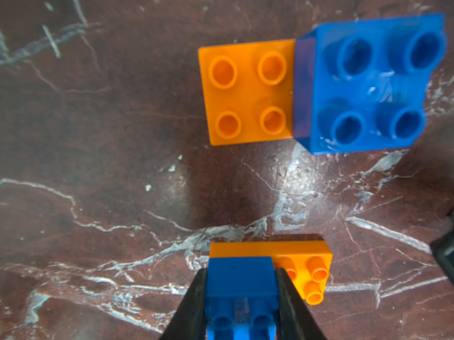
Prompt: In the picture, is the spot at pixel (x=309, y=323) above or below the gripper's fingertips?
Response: Below.

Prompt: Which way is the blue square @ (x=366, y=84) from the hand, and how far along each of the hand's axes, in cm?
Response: right 3.2, up 8.3, back 0.9

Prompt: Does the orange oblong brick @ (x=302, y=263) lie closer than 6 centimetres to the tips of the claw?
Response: Yes.

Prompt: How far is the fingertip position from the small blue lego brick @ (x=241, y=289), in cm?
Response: 1.5

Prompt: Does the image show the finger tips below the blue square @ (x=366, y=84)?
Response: Yes.

